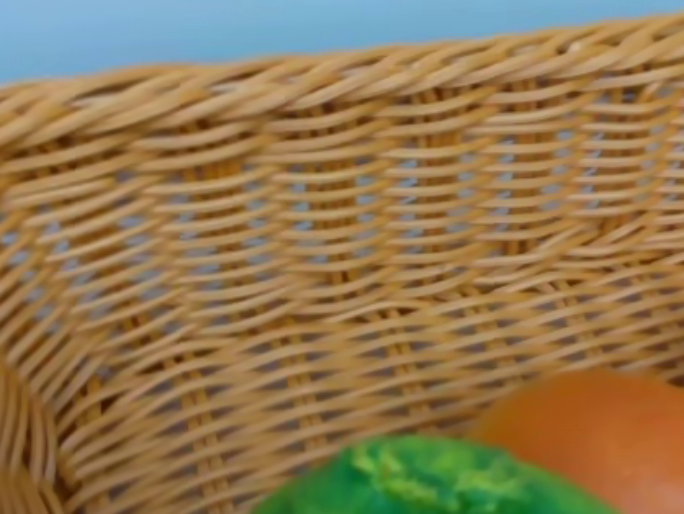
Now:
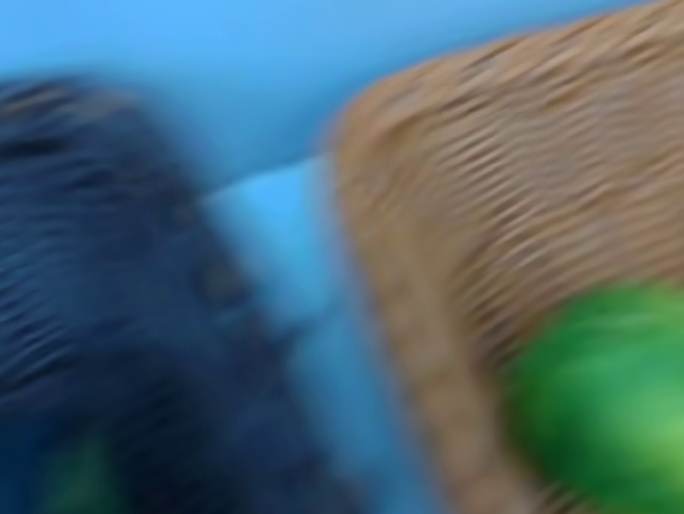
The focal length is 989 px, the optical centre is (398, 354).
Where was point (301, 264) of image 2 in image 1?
out of view
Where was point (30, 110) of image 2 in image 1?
out of view
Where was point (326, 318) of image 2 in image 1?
out of view
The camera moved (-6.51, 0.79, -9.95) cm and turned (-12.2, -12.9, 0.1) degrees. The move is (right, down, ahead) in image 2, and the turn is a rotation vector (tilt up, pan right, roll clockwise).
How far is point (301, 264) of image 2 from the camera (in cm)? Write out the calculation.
In image 1: out of view, so can't triangulate
Estimated depth ≈ 29.3 cm
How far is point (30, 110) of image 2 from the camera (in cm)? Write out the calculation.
In image 1: out of view, so can't triangulate
Estimated depth ≈ 23.8 cm
